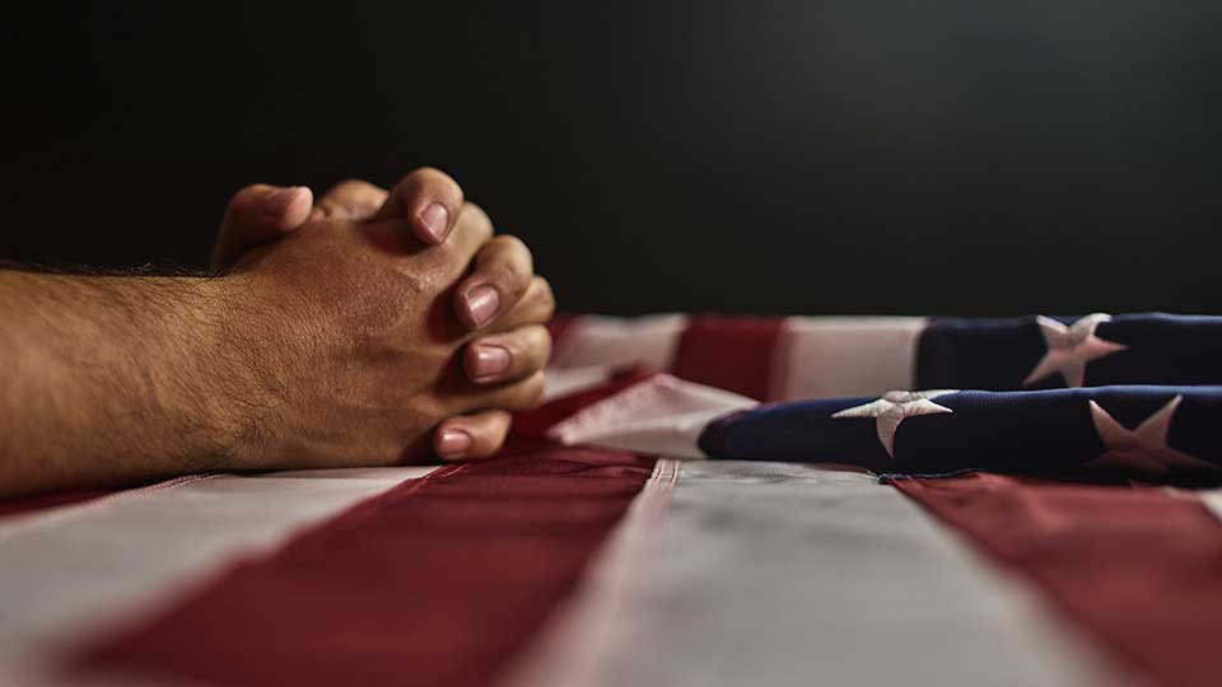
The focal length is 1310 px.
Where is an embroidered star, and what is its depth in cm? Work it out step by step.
Location: (896, 411)
Edges: (834, 417), (957, 392)
Size in the image = √((957 − 834)² + (417 − 392)²) = 126 px
True size ≈ 5.3 cm
Distance = focal length × true size / size in the image = 1310 × 5.3 / 126 = 55.1 cm
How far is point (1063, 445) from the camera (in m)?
0.505
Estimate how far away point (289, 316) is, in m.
0.577
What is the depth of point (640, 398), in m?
0.715
